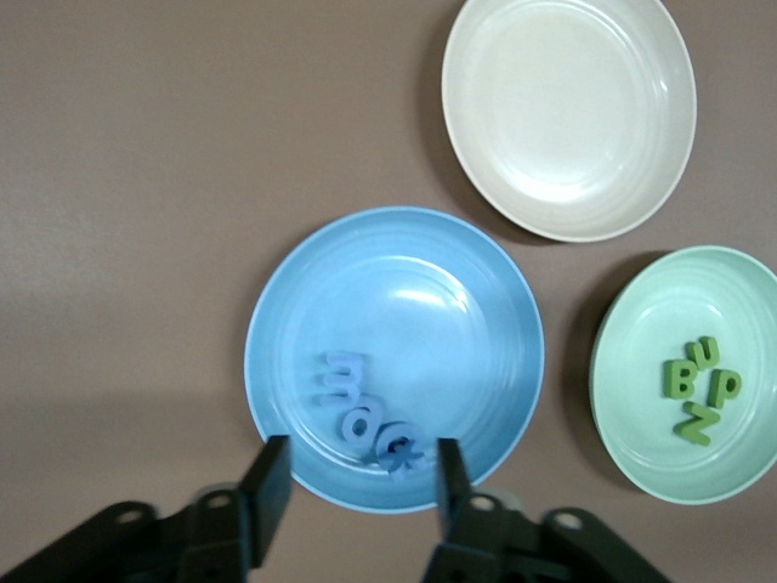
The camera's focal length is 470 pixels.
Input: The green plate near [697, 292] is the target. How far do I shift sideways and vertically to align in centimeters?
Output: 26 cm right, then 5 cm up
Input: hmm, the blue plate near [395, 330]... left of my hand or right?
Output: right
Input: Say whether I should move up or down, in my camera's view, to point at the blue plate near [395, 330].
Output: up
